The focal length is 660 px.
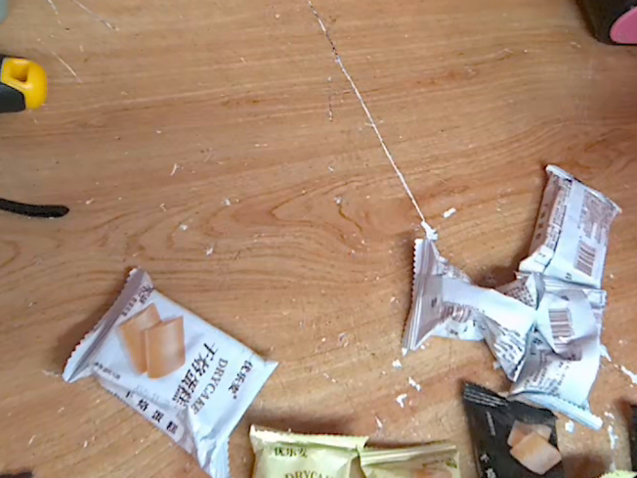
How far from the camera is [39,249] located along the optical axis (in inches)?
12.82

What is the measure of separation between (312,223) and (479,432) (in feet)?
0.436

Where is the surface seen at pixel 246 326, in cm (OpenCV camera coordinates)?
(-3.5, 3.8, 34.1)

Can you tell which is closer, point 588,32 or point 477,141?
point 477,141

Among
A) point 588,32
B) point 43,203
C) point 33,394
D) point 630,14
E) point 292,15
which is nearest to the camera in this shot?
point 33,394

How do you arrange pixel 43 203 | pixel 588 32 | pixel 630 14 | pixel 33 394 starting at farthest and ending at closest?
pixel 588 32, pixel 630 14, pixel 43 203, pixel 33 394

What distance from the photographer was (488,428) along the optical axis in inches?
13.70

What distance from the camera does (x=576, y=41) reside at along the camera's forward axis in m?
0.491

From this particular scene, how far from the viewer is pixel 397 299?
371 millimetres

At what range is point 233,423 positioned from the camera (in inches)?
12.18

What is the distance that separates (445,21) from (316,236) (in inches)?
7.65

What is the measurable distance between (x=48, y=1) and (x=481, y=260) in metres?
0.291

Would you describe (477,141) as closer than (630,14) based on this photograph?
Yes

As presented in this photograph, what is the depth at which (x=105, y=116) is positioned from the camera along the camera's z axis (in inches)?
14.07

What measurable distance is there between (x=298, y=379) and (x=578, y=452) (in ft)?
0.527

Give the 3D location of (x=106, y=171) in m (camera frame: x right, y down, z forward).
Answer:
(-0.110, -0.036, 0.348)

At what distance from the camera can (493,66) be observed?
45.6 centimetres

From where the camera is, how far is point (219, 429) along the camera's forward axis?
1.005ft

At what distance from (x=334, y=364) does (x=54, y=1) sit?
9.81 inches

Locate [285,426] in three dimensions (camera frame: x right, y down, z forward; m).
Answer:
(-0.014, 0.080, 0.330)

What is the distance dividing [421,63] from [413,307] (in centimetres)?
16.5

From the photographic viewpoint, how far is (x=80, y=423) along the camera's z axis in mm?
306
